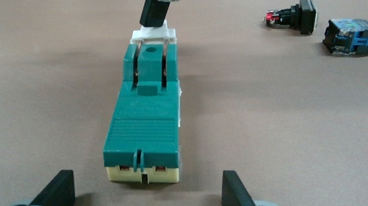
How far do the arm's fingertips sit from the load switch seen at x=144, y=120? 4.4 cm.
